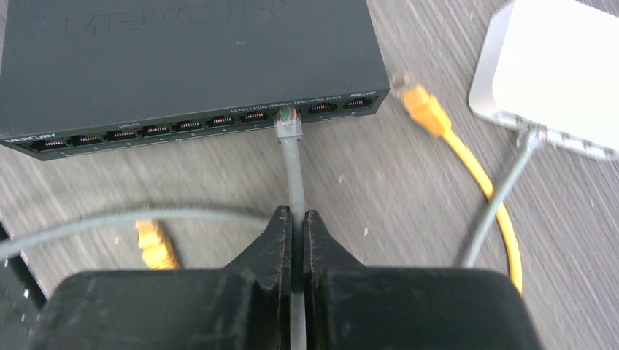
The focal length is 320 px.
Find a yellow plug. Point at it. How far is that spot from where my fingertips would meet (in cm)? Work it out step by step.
Where the fingertips would meet: at (299, 217), depth ~ 14.9 cm
Yellow plug: at (160, 259), depth ~ 16.7 cm
Ahead = object depth - fingertip depth = 16.7 - 14.9 = 1.8 cm
Right of the fingertips ~ -7.5 cm
Down from the fingertips ~ 2.5 cm
Straight-line distance = sqrt(ahead**2 + right**2 + down**2) = sqrt(1.8**2 + (-7.5)**2 + 2.5**2) = 8.1 cm
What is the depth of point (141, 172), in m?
0.175
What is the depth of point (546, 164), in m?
0.195
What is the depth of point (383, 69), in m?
0.136
